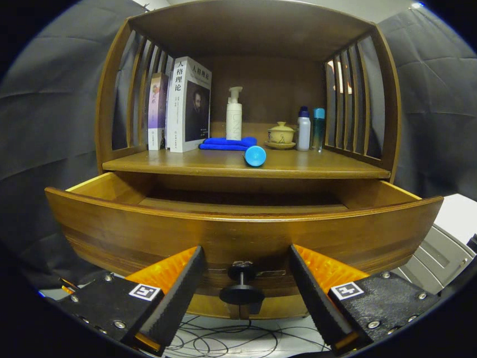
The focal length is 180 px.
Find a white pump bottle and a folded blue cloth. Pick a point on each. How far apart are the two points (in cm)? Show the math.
White pump bottle: at (233, 114), depth ≈ 48.4 cm
Folded blue cloth: at (224, 143), depth ≈ 45.6 cm
Offset in the image plane ≈ 10.0 cm
Depth offset = 48.4 − 45.6 = 2.8 cm
Distance = √(offset in the image plane² + depth offset²) = √(10.0² + 2.8²) = 10.4 cm
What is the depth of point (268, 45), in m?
0.43
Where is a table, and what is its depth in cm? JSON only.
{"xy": [318, 168], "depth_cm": 28.3}
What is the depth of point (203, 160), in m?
0.32
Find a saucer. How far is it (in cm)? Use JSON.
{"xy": [281, 146], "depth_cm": 48.4}
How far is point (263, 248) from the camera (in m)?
0.14
